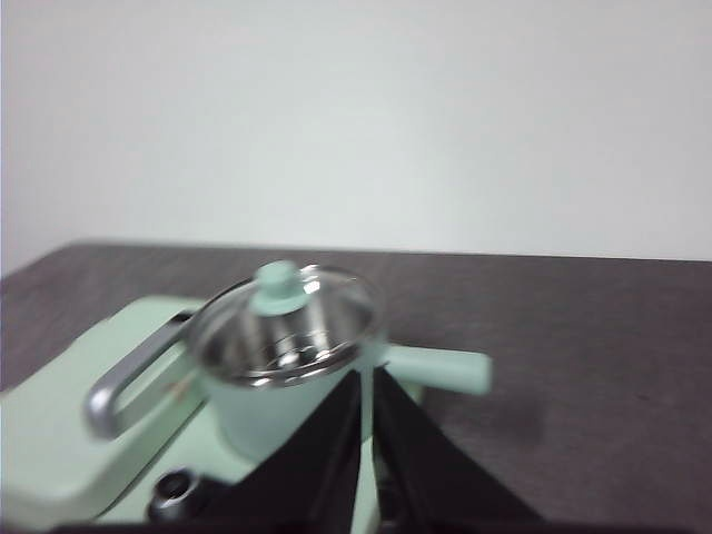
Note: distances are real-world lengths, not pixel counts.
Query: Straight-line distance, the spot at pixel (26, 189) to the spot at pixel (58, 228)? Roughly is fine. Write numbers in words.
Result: Ten centimetres.
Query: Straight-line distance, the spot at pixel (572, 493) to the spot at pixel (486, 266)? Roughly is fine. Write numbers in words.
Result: Thirty-nine centimetres.
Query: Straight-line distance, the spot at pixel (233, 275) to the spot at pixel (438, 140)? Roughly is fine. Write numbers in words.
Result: Thirty-nine centimetres.
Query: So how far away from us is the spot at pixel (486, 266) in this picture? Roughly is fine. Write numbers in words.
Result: Seventy-four centimetres.
